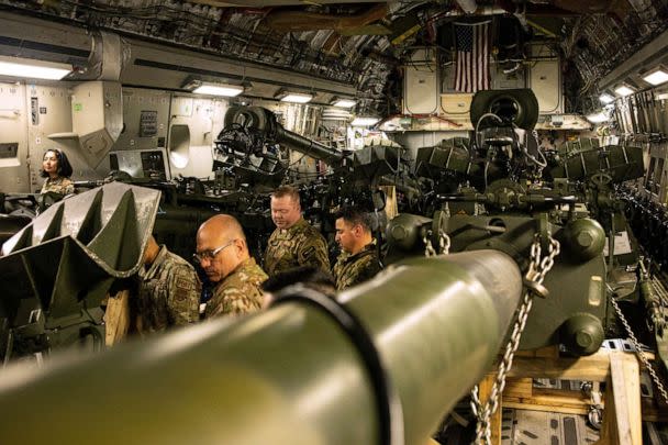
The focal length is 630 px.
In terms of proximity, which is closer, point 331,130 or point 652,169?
point 652,169

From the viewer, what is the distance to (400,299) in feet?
3.56

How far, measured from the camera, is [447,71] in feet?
74.5

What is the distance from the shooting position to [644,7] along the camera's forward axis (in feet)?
35.1

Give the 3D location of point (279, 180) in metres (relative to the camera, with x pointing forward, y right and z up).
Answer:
(11.02, -0.95, 0.73)

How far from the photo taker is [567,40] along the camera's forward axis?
63.3 ft

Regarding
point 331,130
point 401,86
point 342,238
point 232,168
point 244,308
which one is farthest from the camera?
point 401,86

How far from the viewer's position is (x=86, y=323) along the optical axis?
311cm

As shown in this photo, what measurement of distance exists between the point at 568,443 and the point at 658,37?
301 inches

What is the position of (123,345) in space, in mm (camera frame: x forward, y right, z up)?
(736, -245, -143)

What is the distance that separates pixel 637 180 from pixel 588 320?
43.0ft

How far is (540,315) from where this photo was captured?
3436 millimetres

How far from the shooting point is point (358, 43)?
705 inches

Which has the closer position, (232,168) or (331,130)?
(232,168)

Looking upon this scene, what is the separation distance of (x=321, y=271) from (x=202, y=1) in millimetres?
7385

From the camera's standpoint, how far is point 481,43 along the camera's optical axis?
1711cm

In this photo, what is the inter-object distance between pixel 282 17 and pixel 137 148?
3753mm

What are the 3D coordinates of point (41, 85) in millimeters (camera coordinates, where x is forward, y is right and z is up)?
(8500, -3931, 1844)

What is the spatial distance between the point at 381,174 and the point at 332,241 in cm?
341

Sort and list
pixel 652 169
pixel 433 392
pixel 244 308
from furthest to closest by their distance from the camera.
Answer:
pixel 652 169, pixel 244 308, pixel 433 392

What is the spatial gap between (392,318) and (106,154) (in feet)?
29.8

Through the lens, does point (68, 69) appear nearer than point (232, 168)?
Yes

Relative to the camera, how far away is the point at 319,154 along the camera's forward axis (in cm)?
1290
